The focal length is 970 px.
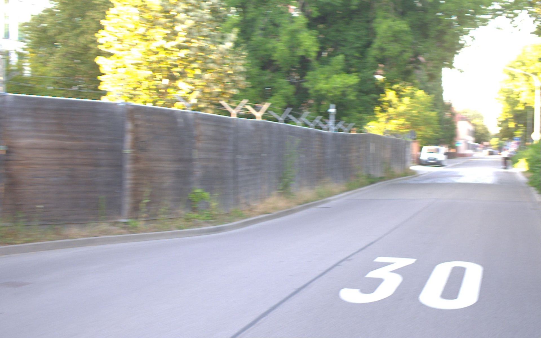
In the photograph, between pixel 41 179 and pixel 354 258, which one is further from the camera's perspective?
pixel 41 179

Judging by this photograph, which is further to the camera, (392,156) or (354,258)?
(392,156)

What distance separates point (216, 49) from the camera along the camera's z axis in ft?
81.9

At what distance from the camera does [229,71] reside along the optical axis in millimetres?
24623

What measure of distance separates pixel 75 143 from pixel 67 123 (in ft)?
1.21

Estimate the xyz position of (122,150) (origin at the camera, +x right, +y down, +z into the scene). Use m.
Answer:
(-2.53, -0.26, 16.77)

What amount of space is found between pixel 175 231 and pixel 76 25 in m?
14.1

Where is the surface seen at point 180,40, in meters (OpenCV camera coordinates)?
(-2.23, -3.13, 24.37)

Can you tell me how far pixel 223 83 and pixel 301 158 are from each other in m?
2.88

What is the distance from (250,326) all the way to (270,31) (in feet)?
106

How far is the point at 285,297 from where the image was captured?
9731 millimetres

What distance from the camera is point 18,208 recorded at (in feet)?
49.9

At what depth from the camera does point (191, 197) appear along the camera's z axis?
18523 mm

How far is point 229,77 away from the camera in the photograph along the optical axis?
24.8 meters

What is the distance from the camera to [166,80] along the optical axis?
2470cm

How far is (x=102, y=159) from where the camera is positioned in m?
16.3

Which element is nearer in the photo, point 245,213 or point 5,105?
point 5,105

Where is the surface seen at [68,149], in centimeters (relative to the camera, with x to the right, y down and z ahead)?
(-328, -26, 1580)

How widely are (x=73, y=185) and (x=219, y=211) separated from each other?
4422mm

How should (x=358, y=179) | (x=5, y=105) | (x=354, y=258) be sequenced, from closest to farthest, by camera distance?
(x=354, y=258)
(x=5, y=105)
(x=358, y=179)

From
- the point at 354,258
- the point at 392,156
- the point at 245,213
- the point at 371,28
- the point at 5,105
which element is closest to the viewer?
the point at 354,258

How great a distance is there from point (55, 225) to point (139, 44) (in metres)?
12.1

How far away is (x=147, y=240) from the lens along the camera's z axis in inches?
646
